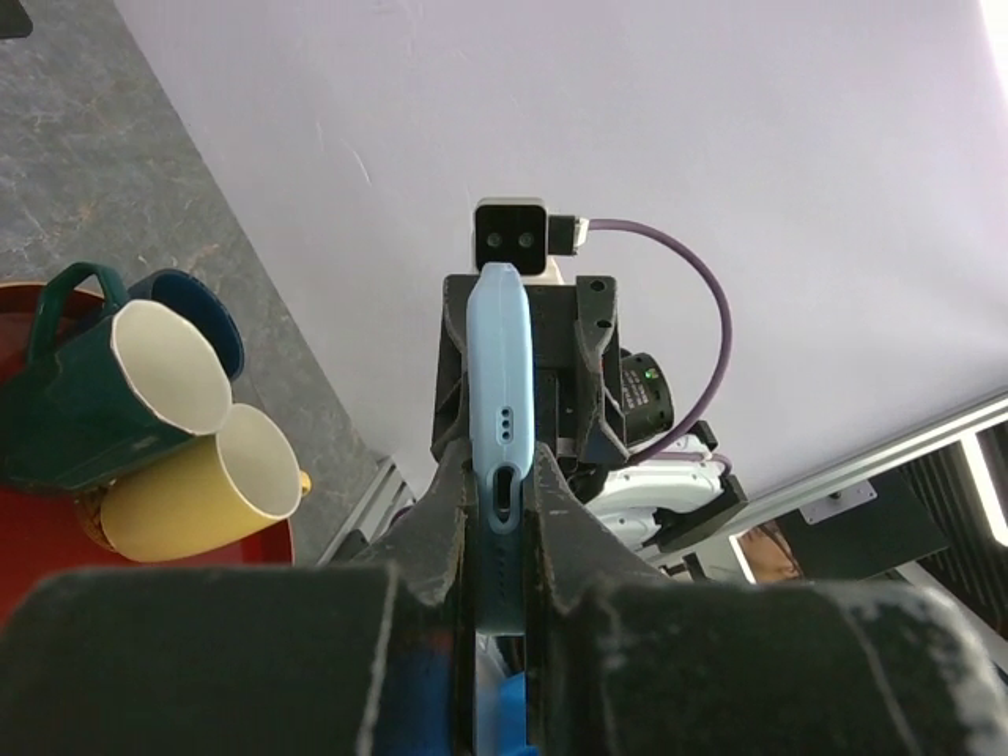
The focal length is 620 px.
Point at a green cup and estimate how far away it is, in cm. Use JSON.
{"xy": [100, 405], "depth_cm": 30.5}
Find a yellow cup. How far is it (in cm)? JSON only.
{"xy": [232, 484], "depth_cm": 35.8}
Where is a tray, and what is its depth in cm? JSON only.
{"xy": [43, 536], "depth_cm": 34.7}
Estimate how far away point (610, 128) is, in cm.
77.2
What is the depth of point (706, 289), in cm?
81.9
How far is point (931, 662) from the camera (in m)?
0.032
